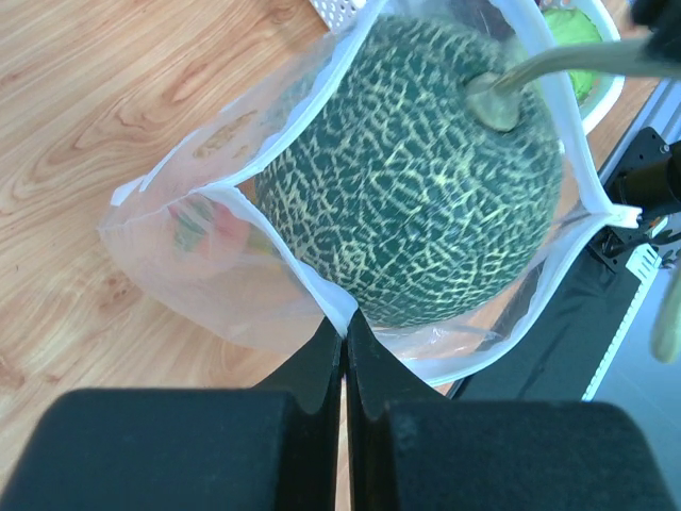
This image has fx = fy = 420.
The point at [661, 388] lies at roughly 0.47 m from the camera.
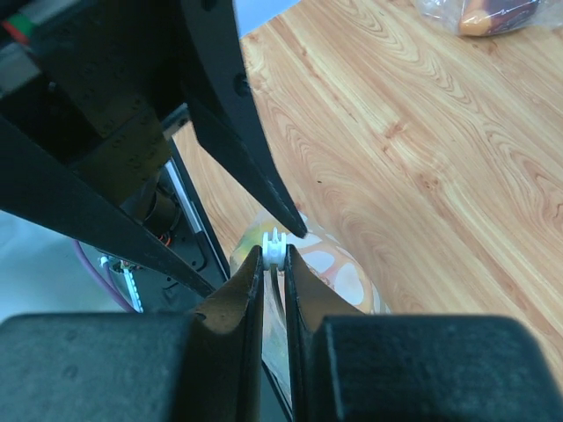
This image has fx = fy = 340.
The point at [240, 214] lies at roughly 0.47 m from the camera.
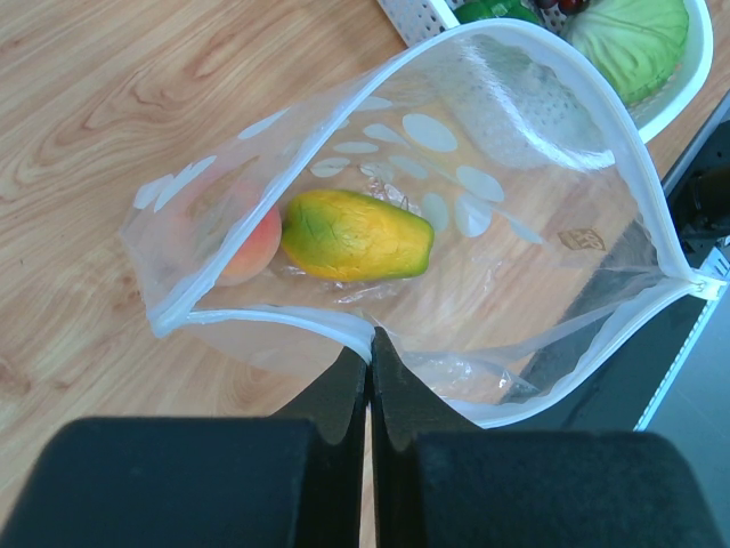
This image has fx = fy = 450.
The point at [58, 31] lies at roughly 0.30 m from the camera.
